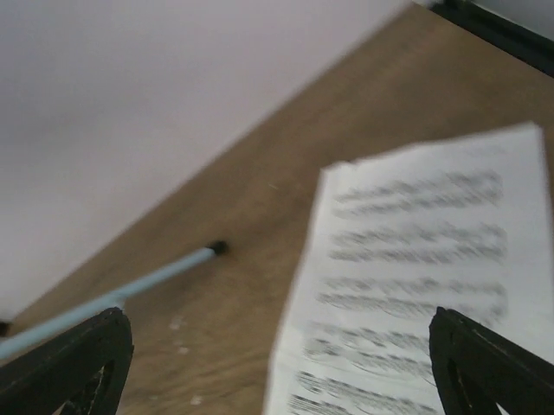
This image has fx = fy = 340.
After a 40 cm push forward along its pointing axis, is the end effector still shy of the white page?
no
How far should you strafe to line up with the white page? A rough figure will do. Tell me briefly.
13 cm to the right, approximately.
